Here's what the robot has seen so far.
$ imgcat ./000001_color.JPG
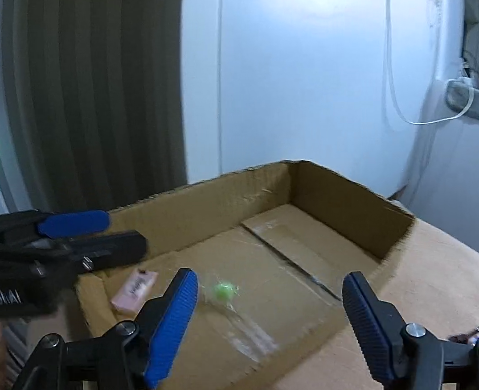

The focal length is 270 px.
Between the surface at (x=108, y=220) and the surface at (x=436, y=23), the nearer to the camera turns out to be the surface at (x=108, y=220).
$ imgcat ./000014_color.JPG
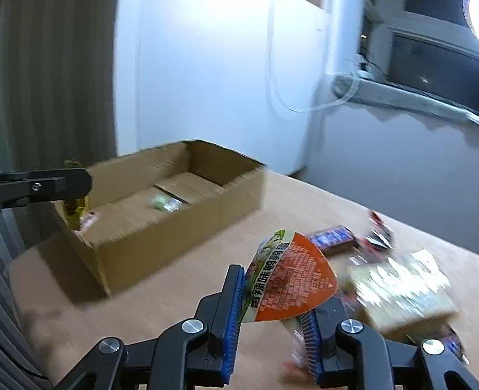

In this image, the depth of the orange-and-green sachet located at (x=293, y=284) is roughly 8.8cm.
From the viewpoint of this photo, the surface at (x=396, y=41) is 115.8cm away.
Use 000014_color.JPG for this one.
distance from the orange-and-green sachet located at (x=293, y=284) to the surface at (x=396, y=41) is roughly 161.3cm
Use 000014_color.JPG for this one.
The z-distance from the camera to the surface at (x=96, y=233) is 30.3cm.
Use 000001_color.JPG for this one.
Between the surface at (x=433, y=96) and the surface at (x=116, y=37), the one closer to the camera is the surface at (x=116, y=37).
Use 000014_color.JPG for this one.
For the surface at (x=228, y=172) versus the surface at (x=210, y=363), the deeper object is the surface at (x=228, y=172).
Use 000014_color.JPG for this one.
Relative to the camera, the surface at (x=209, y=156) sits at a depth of 43.7cm.
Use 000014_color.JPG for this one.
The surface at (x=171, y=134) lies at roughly 44.5cm from the camera.
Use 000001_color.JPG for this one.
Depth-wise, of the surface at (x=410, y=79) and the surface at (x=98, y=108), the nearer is the surface at (x=98, y=108).
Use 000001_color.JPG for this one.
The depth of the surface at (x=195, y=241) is 27.3cm.
